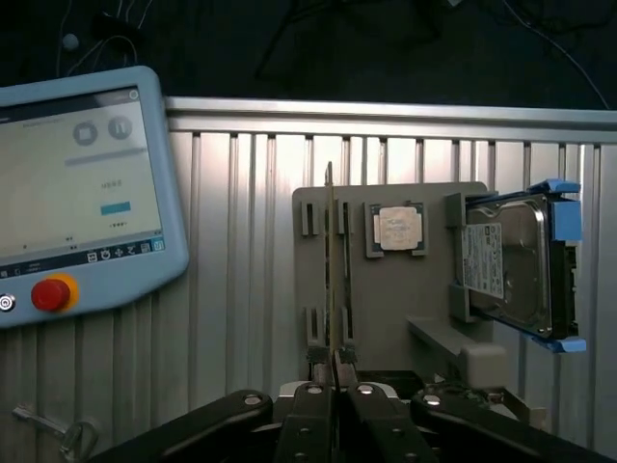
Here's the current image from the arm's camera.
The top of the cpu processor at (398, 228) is 2 cm above the table.
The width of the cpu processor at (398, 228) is 5 cm.
